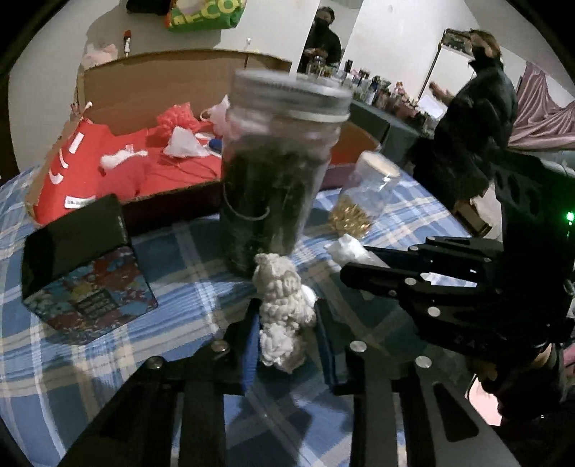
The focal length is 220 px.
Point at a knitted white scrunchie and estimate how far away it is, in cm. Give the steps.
Pixel: (284, 305)
Edge pixels: (259, 314), (314, 310)
Apparent size = √((314 - 259)² + (314 - 310)²) = 55 px
Real size ≈ 2.8 cm
Distance = focal length × real size / apparent size = 220 × 2.8 / 55 = 11.2 cm
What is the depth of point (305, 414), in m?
0.099
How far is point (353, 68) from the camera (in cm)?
105.6
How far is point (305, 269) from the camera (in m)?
0.170
